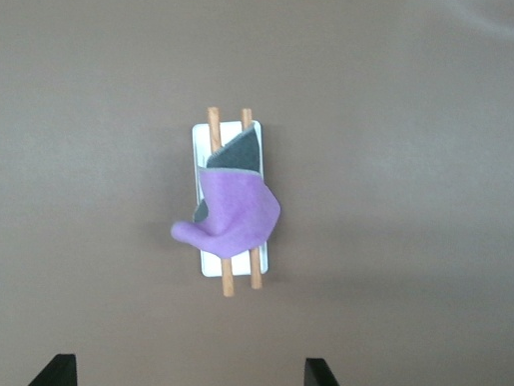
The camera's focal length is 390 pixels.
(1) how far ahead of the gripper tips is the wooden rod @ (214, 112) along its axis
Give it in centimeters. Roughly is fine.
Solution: 33
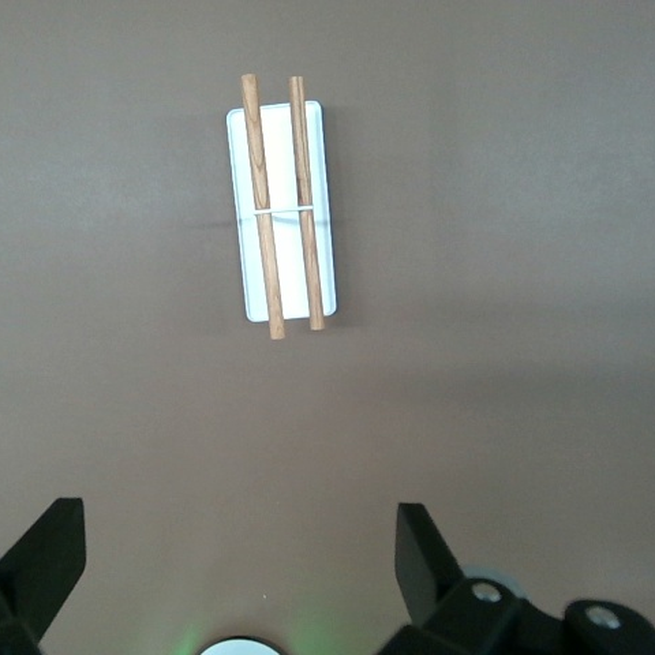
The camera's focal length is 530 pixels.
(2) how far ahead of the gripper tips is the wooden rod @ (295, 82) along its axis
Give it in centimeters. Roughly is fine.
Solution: 35
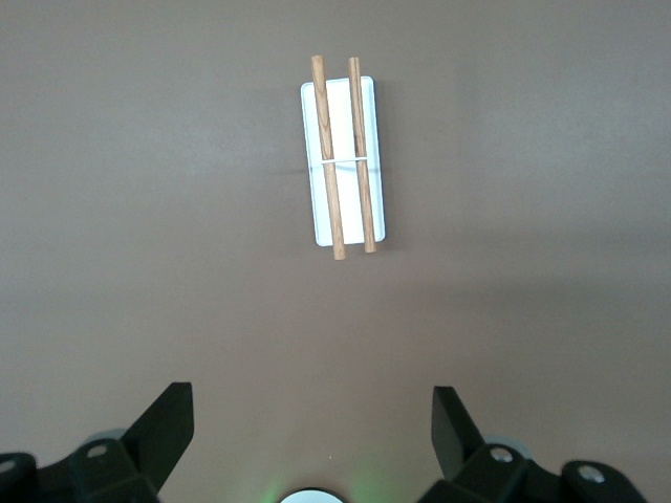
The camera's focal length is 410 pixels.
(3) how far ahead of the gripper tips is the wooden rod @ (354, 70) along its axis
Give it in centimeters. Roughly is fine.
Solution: 35
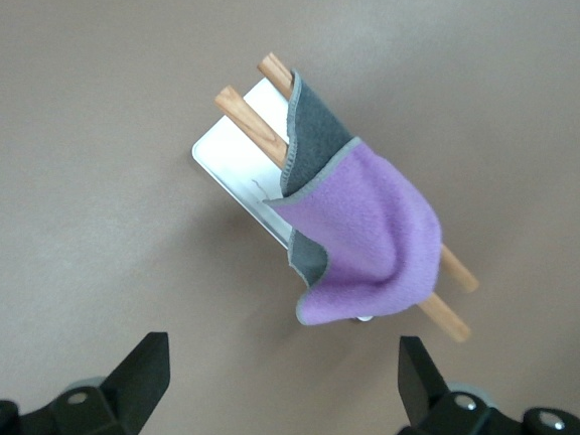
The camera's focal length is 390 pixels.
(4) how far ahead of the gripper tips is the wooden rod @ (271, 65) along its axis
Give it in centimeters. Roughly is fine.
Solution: 11
